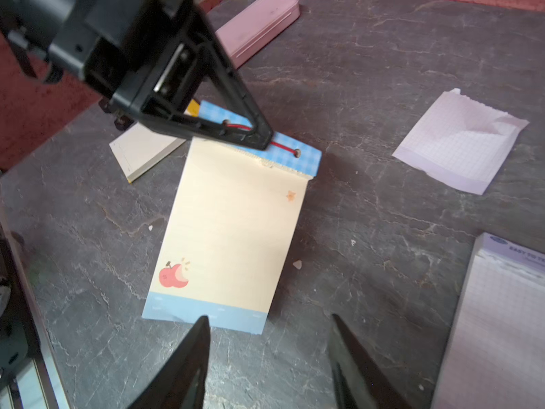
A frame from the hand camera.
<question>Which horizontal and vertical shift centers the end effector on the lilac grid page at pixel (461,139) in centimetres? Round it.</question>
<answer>Right by 21 cm / up by 3 cm</answer>
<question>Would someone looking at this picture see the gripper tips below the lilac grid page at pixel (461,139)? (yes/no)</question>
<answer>Yes</answer>
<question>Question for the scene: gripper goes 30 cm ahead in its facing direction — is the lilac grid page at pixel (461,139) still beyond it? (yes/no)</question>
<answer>No</answer>
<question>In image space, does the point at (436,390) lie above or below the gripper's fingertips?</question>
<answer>Below</answer>
